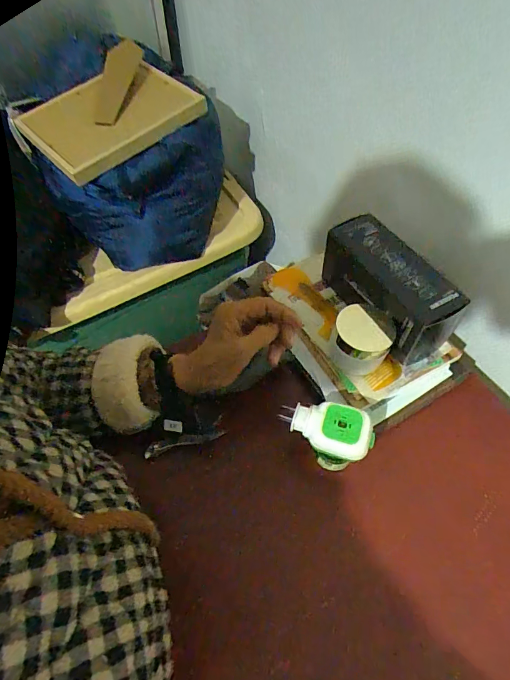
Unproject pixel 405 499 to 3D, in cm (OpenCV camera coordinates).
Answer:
(17.1, 18.1, 43.6)

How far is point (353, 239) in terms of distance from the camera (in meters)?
0.463

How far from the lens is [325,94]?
25.03 inches

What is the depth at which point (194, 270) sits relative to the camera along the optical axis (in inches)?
32.15

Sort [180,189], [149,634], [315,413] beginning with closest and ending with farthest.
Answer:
[149,634] < [315,413] < [180,189]

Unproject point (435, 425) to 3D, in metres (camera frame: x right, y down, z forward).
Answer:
(0.217, 0.102, 0.462)

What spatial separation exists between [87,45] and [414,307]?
786 mm

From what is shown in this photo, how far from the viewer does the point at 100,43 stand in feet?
2.411

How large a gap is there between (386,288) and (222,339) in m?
0.199

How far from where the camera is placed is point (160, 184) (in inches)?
27.58

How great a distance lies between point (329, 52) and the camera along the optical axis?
50.5cm

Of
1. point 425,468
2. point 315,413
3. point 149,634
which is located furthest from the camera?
point 425,468

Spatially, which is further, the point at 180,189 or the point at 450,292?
the point at 180,189

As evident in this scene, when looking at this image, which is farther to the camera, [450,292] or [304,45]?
[304,45]

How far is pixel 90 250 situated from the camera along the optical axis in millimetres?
788

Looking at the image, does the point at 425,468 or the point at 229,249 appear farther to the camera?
the point at 229,249

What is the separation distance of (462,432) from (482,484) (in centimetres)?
5.8

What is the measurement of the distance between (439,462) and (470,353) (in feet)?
0.650

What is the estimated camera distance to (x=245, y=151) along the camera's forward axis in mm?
936

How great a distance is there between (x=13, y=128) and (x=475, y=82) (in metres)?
0.775

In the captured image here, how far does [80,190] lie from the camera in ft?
2.408

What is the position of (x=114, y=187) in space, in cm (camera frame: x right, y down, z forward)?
(-25.5, -27.5, 69.7)

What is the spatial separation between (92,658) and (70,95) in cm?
96.0
